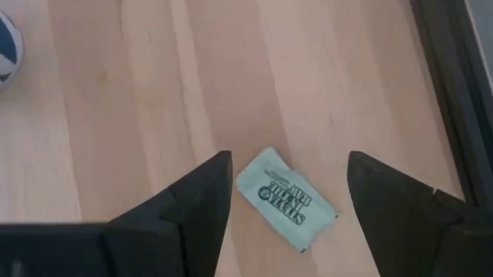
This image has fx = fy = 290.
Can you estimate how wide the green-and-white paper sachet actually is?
3.4 cm

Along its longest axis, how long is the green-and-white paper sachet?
5.9 cm

